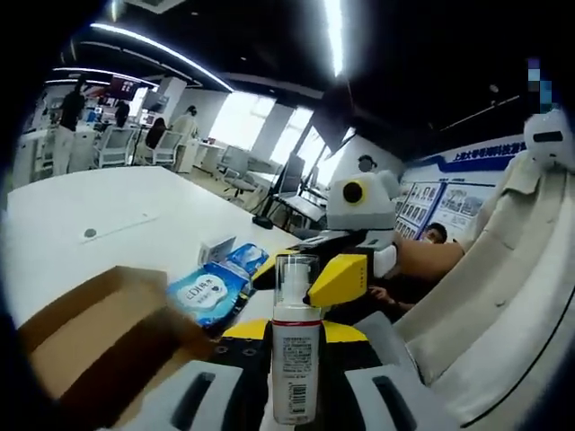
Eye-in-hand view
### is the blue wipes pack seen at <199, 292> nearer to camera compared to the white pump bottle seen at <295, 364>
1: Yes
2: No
2

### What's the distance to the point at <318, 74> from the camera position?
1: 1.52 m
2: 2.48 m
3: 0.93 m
2

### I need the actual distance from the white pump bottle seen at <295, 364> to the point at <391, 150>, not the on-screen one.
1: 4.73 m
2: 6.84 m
1

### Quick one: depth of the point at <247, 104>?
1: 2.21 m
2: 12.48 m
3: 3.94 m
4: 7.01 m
3

